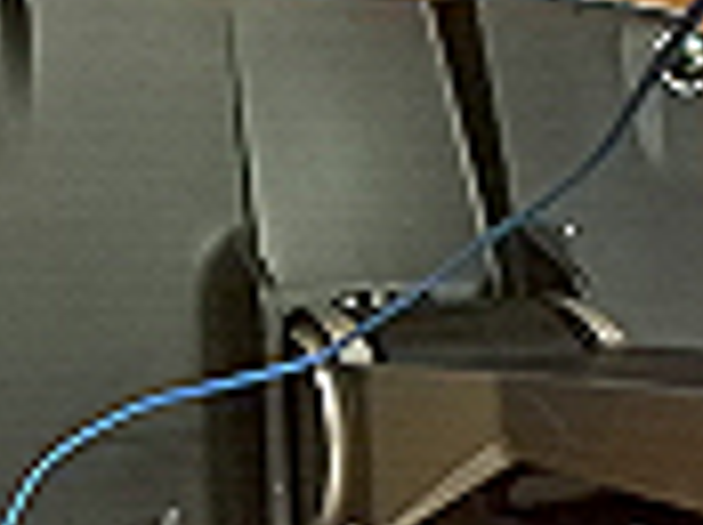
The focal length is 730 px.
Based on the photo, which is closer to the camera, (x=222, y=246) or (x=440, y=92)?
(x=222, y=246)

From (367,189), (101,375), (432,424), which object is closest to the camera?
(432,424)

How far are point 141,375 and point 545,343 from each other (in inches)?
8.43

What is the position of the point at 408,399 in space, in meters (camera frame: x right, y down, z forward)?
(0.023, 0.058, 0.315)

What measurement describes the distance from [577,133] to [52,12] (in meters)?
0.380

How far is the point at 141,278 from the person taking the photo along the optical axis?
1.321ft

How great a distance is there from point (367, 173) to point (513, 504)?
0.893 feet

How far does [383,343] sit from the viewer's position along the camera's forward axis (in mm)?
356

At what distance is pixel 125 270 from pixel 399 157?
22.1cm

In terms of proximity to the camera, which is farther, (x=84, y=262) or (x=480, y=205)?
(x=480, y=205)

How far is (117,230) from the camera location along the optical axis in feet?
1.326

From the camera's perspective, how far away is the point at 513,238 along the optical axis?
52.9cm

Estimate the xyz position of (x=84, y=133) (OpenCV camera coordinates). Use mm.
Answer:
(-154, -75, 409)

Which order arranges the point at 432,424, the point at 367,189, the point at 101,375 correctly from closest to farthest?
the point at 432,424, the point at 101,375, the point at 367,189

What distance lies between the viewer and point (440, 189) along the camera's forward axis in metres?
0.536

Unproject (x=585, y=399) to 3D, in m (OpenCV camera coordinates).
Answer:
(0.072, 0.043, 0.240)

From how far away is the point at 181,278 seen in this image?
41.0 centimetres

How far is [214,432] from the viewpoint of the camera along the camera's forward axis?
0.396 meters

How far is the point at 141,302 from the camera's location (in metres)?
0.399

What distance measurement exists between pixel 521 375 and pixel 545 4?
40.5 cm

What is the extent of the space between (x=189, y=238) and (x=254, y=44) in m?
0.167

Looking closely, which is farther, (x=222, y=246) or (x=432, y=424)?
(x=222, y=246)

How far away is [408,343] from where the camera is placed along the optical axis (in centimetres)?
36.0
